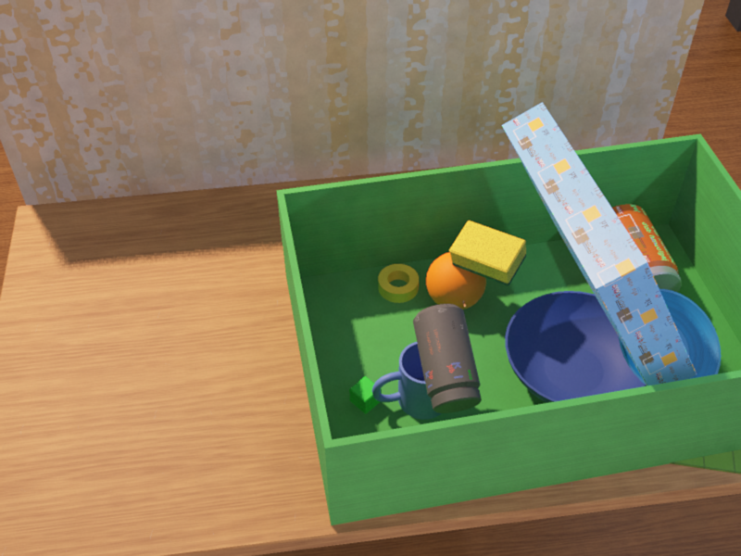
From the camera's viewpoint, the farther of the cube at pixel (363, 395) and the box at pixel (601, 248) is the cube.
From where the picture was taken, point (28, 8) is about 124.0 centimetres away.
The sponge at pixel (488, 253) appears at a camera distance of 116.5 centimetres.
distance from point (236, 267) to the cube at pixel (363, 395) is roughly 31.6 centimetres
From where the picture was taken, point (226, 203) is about 141.4 centimetres away.
